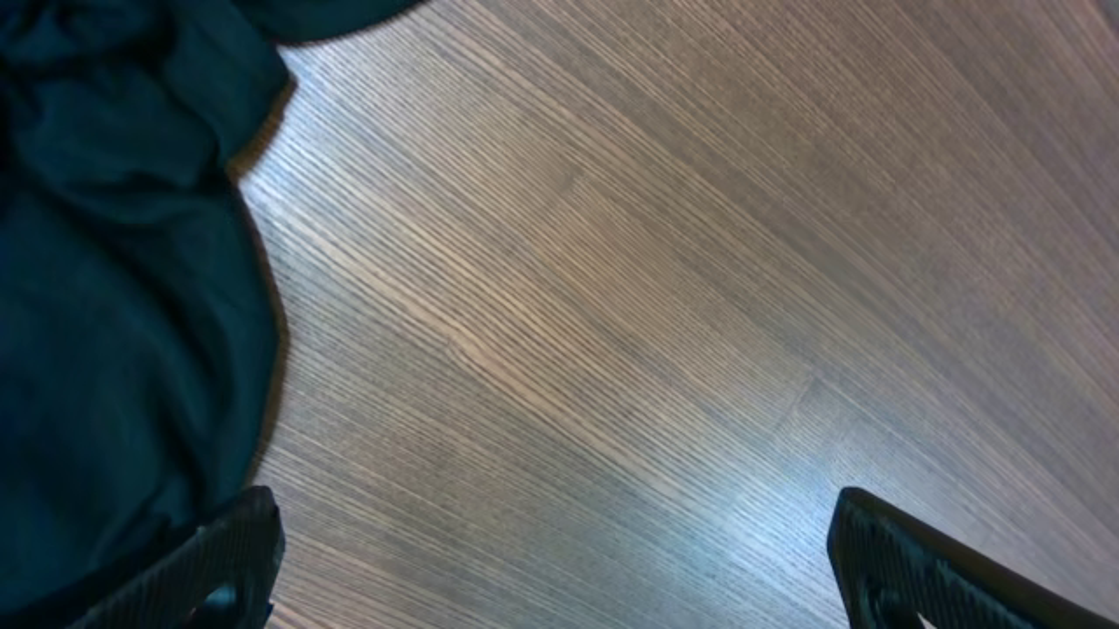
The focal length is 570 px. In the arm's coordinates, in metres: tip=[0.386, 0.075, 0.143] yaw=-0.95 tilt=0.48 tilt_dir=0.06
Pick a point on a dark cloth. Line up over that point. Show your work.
Dark cloth: pixel (145, 79)
Spot straight below the gripper: (459, 375)
Gap right in the image ≈ -0.108 m
Gap up in the image ≈ 0.107 m
Image right, in the arm's axes = (cos(yaw), sin(yaw)) = (cos(-0.95), sin(-0.95)) = (0.582, -0.813)
Image up, in the arm's axes = (-sin(yaw), cos(yaw)) = (0.813, 0.582)
Move = gap right × image right + gap up × image up = -0.108 × (0.582, -0.813) + 0.107 × (0.813, 0.582) = (0.024, 0.150) m
Goal = tip + move = (0.386, 0.075) + (0.024, 0.150) = (0.410, 0.225) m
Length of the move = √(0.024² + 0.150²) = 0.152 m
Lined up already (within 0.02 m)? 0.152 ≥ 0.02, so no
